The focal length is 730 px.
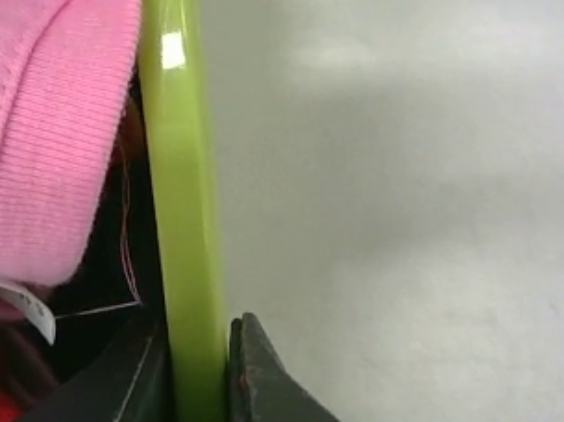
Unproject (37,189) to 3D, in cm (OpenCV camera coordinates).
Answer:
(-3.6, -0.3, 10.5)

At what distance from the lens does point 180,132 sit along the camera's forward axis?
115mm

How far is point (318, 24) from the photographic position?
177 millimetres

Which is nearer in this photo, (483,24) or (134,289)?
(134,289)

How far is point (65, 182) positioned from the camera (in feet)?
0.34

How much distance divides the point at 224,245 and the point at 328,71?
0.173 feet

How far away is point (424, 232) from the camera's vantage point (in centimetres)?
18.6

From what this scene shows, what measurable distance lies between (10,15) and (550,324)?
147mm

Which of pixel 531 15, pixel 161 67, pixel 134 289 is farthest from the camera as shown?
pixel 531 15

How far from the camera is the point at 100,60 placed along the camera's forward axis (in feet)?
0.35

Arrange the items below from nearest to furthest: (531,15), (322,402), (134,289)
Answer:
(134,289), (531,15), (322,402)

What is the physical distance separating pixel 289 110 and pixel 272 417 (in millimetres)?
107

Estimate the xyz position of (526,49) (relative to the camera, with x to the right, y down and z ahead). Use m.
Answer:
(0.056, -0.037, 0.173)

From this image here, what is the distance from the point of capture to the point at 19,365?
146 mm

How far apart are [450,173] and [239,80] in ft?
0.19

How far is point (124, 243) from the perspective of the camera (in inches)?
5.83

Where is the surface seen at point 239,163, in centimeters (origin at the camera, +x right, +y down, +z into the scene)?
(-1.1, -1.2, 18.8)

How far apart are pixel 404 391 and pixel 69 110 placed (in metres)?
0.13

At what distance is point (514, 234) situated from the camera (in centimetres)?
18.3

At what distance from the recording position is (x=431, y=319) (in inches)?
7.55

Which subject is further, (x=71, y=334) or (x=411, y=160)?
(x=411, y=160)

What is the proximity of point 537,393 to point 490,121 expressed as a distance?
0.07 metres

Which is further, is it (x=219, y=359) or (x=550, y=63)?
(x=550, y=63)
